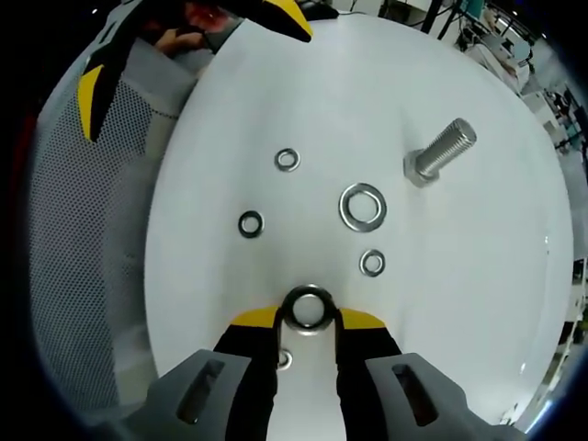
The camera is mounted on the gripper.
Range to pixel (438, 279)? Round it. around 12 centimetres
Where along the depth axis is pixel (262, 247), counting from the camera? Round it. around 13 centimetres
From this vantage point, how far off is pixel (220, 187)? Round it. around 14 centimetres
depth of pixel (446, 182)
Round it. around 14 centimetres
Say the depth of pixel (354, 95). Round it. around 15 centimetres
